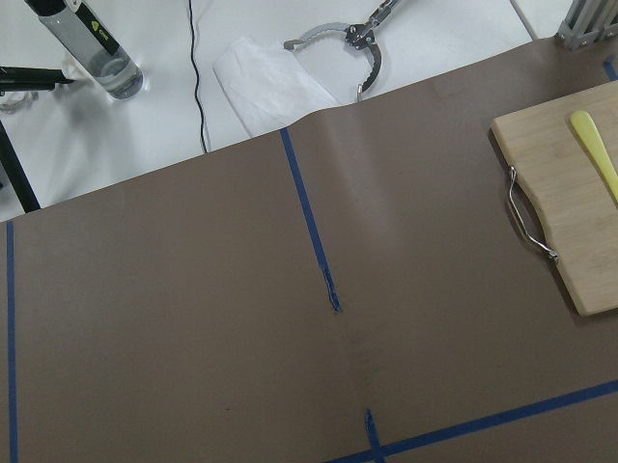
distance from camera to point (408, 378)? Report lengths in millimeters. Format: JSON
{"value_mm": 467}
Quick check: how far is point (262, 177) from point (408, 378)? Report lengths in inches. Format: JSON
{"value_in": 11.7}
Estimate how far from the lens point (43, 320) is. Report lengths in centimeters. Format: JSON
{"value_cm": 56.1}
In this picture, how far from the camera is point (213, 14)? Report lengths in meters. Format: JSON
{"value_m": 0.807}
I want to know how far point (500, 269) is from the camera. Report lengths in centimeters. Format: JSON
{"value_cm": 48.5}
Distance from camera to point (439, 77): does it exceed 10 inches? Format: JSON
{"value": true}
